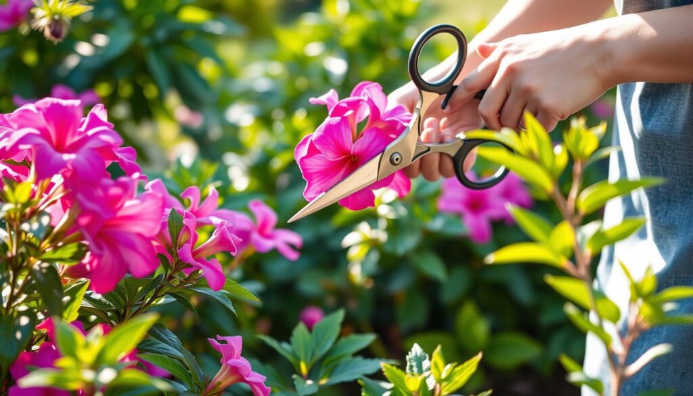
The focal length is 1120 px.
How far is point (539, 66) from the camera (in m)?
0.84
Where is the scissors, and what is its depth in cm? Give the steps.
Location: (411, 133)
Endpoints: (289, 222), (465, 38)
Apparent size = sqrt((465 - 289)^2 + (222 - 38)^2) = 255 px
Physical size: about 21.6 cm
Distance from the camera = focal length * physical size / apparent size = 1120 * 21.6 / 255 = 94.9 cm
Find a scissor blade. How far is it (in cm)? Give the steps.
Location: (343, 188)
Endpoints: (289, 222), (382, 156)
Apparent size = sqrt((382 - 289)^2 + (222 - 156)^2) = 114 px
Physical size: about 9.4 cm
Distance from the camera = focal length * physical size / apparent size = 1120 * 9.4 / 114 = 92.4 cm
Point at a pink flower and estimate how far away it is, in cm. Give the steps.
Location: (352, 143)
Endpoints: (312, 199), (381, 88)
Apparent size = sqrt((381 - 312)^2 + (199 - 88)^2) = 131 px
Physical size: about 10.6 cm
Distance from the camera = focal length * physical size / apparent size = 1120 * 10.6 / 131 = 90.6 cm
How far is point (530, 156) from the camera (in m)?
0.70
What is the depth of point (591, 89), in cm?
84.4
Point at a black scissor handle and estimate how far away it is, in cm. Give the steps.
Location: (452, 74)
Endpoints: (428, 91), (448, 24)
Apparent size = sqrt((448 - 428)^2 + (91 - 24)^2) = 70 px
Physical size: about 6.0 cm
Distance from the camera = focal length * physical size / apparent size = 1120 * 6.0 / 70 = 96.0 cm
